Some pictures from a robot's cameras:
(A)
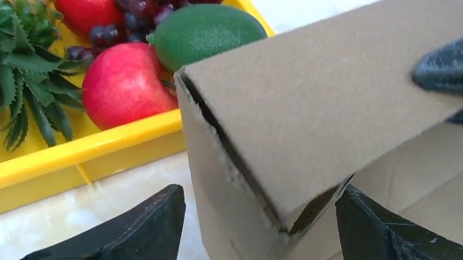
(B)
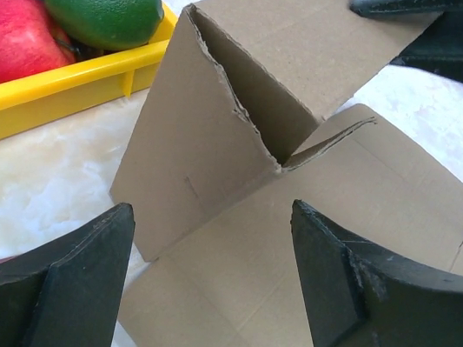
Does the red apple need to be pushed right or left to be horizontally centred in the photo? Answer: right
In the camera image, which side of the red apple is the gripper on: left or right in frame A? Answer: right
